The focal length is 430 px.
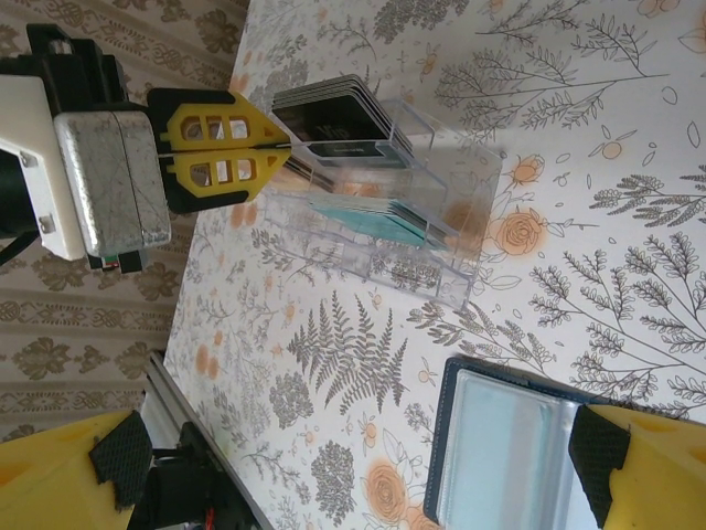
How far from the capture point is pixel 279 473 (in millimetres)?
407

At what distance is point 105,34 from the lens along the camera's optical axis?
1.986 feet

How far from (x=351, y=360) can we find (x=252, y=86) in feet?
1.407

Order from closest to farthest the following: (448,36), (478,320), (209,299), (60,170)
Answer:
(60,170) < (478,320) < (448,36) < (209,299)

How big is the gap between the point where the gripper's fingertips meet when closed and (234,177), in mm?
148

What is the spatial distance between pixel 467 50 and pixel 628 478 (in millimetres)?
307

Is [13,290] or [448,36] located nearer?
[448,36]

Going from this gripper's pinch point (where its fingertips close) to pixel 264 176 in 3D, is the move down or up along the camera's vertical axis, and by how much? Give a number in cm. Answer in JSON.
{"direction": "up", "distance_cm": 8.0}

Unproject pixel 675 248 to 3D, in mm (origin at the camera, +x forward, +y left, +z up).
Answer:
(198, -149, 7)

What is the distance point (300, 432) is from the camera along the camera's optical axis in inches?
15.46

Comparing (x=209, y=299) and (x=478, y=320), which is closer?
(x=478, y=320)

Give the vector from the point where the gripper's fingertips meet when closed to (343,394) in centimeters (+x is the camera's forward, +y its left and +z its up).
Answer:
(26.3, 1.2, -7.2)

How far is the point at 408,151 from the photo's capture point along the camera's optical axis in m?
0.237

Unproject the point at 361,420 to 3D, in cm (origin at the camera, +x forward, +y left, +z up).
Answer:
(33.7, -0.4, -12.2)

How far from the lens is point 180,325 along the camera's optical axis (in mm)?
664

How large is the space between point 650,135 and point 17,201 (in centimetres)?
29.3

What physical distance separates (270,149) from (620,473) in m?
0.191

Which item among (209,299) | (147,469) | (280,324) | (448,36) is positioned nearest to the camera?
(147,469)

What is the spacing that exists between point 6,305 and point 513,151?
0.694 meters

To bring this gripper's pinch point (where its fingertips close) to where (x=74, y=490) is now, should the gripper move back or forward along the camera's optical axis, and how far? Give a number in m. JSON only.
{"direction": "back", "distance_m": 0.023}

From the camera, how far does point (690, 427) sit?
7.7cm

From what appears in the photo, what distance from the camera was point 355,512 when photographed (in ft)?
1.068

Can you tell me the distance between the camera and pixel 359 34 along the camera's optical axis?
0.418 metres

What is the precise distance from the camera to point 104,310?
2.247 feet

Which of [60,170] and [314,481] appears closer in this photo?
[60,170]

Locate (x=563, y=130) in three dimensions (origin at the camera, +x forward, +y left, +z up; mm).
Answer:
(248, -120, 77)

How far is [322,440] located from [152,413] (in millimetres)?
457
